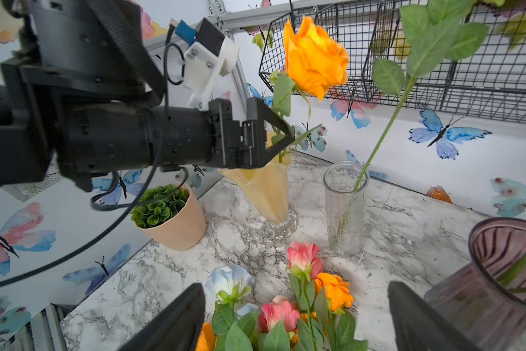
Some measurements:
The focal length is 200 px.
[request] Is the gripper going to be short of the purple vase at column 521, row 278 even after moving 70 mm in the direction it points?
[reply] yes
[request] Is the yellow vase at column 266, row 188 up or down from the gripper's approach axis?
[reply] In the gripper's own frame, pointing straight at the yellow vase at column 266, row 188 requires the gripper to move down.
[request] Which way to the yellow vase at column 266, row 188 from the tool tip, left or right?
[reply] For the yellow vase at column 266, row 188, it's left.
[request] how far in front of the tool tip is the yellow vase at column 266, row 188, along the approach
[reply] The yellow vase at column 266, row 188: 25.7 cm.
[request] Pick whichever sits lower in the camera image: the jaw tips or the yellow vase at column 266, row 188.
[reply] In the camera image, the jaw tips appear lower than the yellow vase at column 266, row 188.
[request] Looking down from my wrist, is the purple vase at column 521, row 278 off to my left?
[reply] no
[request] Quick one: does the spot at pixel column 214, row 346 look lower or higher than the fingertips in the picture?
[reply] In the picture, the spot at pixel column 214, row 346 appears lower than the fingertips.
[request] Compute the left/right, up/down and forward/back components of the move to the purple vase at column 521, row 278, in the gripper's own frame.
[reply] Shift 25.4 cm right, 10.3 cm down and 9.5 cm forward.
